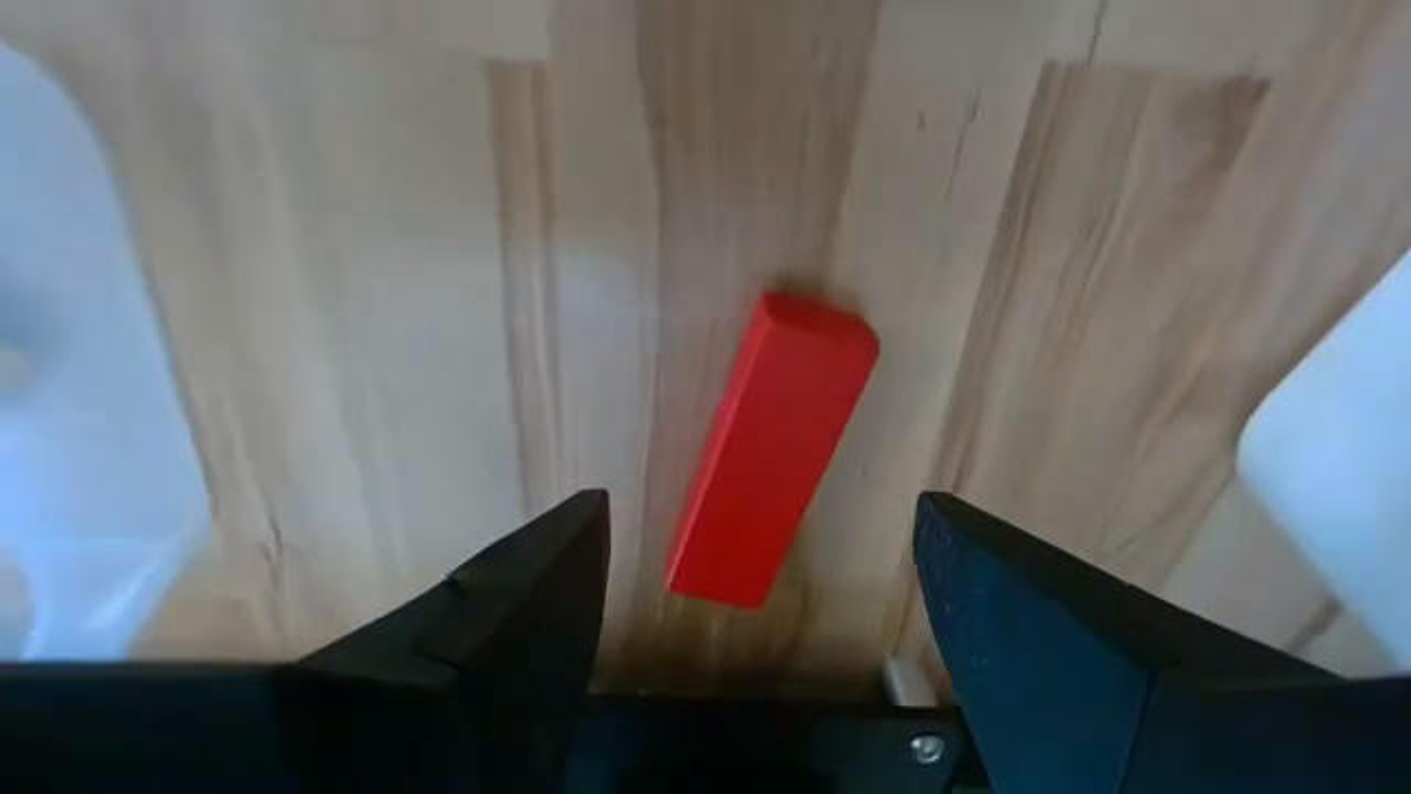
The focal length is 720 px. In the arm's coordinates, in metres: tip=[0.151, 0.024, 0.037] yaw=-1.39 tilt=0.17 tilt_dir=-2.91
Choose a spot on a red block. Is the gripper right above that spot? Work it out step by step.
Red block: pixel (805, 356)
Where the gripper would land: (757, 384)
Error right in the image ≈ 0.010 m
Error up in the image ≈ 0.006 m
Image right, in the arm's axes = (cos(yaw), sin(yaw)) = (cos(-1.39), sin(-1.39)) = (0.180, -0.984)
Image up, in the arm's axes = (-sin(yaw), cos(yaw)) = (0.984, 0.180)
Move = error right × image right + error up × image up = 0.010 × (0.180, -0.984) + 0.006 × (0.984, 0.180) = (0.008, -0.009) m
Goal = tip + move = (0.151, 0.024) + (0.008, -0.009) = (0.159, 0.015) m
Distance to move = √(0.008² + (-0.009)²) = 0.012 m
Lined up (within 0.02 m)? 0.012 < 0.02, so yes
